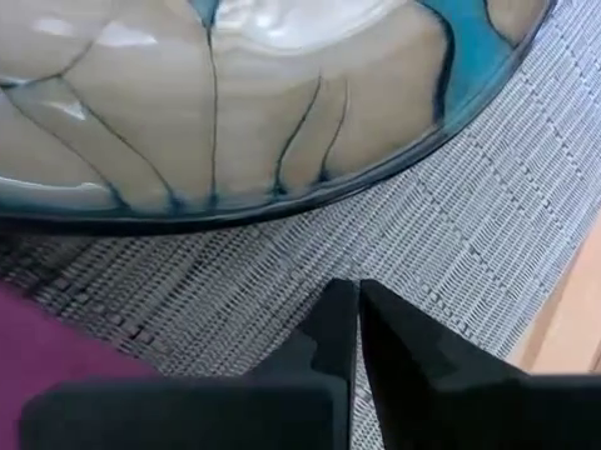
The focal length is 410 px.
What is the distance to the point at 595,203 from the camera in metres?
0.157

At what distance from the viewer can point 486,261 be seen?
13.5 cm

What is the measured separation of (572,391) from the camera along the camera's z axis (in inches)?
1.31

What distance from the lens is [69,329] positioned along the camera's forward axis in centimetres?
8.8

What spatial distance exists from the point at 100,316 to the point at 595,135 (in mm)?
182

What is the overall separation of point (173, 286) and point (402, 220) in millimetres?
66

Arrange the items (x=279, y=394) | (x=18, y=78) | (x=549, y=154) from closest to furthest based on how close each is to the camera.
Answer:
(x=279, y=394) < (x=18, y=78) < (x=549, y=154)

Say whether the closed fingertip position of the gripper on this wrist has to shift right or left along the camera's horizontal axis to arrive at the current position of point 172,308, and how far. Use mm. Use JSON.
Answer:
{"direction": "left", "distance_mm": 47}

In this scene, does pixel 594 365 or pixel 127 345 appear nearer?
pixel 127 345

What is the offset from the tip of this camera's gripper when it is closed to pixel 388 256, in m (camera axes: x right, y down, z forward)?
(0.009, -0.010, 0.010)

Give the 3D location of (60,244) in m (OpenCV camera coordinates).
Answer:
(-0.049, 0.004, 0.086)

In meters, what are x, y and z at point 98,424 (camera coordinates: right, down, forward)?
(-0.017, 0.017, 0.035)

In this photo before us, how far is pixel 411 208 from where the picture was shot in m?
0.120

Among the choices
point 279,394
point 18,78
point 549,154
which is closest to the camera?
point 279,394

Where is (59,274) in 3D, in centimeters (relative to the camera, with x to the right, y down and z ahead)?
(-5.0, 1.0, 8.6)

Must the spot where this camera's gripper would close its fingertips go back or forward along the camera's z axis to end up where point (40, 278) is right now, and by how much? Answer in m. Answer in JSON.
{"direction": "back", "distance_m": 0.023}

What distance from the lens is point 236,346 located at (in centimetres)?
10.3

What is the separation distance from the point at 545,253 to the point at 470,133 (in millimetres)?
59

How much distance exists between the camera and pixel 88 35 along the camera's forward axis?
8.3cm

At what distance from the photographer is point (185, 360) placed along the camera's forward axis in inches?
3.87

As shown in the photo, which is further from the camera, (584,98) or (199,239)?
(584,98)

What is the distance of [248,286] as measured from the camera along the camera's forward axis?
0.103 m

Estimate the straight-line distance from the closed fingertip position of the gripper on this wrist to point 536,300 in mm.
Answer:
83

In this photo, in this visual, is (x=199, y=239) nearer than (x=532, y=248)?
Yes

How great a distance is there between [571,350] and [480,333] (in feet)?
0.186

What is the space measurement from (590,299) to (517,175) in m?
0.071
